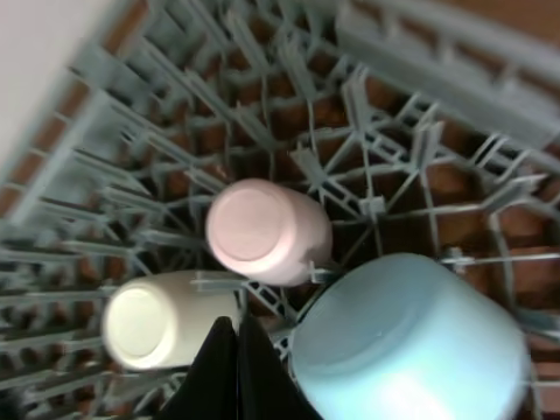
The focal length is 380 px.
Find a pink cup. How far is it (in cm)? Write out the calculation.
Position in the image: (266, 231)
Opposite edges: (252, 277), (286, 188)
Apparent size = sqrt((286 - 252)^2 + (277 - 188)^2) = 95 px
Real size ≈ 5.7 cm
Distance = focal length * real size / apparent size = 380 * 5.7 / 95 = 22.8 cm
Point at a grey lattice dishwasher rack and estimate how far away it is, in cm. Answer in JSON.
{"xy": [442, 70], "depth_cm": 24.5}
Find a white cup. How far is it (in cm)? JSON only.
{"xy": [151, 323], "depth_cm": 24.0}
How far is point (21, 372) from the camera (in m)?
0.371
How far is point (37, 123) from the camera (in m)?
0.338
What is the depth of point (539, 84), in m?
0.211
